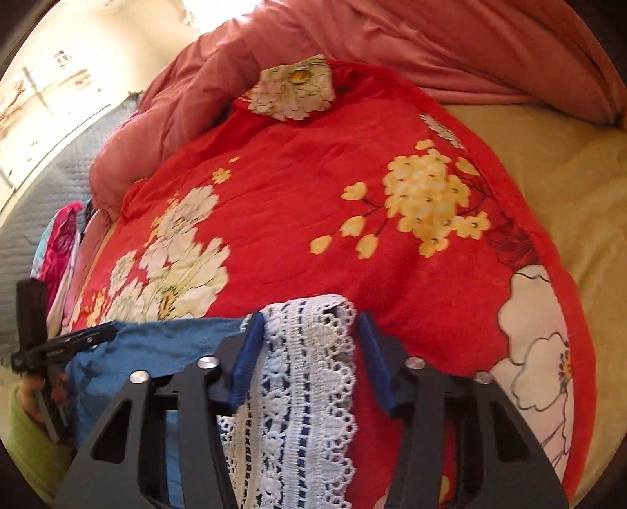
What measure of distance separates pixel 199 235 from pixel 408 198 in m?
0.222

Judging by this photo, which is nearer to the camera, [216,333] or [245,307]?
[216,333]

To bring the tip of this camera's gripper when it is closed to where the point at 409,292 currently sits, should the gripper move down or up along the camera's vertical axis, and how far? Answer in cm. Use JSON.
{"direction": "up", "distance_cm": 1.9}

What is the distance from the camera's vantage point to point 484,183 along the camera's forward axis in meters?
0.128

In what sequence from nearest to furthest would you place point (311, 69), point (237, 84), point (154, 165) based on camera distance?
point (311, 69), point (237, 84), point (154, 165)

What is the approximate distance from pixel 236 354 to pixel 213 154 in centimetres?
43.2

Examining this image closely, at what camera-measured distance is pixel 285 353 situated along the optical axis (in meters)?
0.097

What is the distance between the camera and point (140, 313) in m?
0.230

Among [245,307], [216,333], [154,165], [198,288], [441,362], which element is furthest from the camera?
[154,165]

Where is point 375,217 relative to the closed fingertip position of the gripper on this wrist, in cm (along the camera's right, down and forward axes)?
(3.9, -6.2, 1.9)

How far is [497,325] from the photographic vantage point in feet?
0.251

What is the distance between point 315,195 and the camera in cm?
19.5

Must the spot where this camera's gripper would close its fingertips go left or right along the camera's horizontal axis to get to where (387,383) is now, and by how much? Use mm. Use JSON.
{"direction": "right", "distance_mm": 23}

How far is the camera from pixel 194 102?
376mm

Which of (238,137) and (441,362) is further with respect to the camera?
(238,137)

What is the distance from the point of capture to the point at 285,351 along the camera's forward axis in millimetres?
97

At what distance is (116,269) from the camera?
37.6cm

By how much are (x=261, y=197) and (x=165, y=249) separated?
0.544 ft

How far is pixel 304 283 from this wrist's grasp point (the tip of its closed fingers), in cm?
3.0

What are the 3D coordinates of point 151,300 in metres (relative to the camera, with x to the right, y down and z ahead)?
(-0.184, 0.049, 0.230)

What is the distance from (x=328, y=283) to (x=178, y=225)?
0.269 metres

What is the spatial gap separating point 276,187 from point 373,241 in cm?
13.4

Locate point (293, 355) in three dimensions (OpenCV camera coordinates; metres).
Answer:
(-0.008, 0.041, 0.095)

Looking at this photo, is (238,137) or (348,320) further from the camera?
(238,137)

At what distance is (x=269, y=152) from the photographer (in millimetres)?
290

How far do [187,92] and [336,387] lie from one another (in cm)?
56.4

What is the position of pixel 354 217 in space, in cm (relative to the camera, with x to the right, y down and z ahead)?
(2.9, -2.7, 15.9)
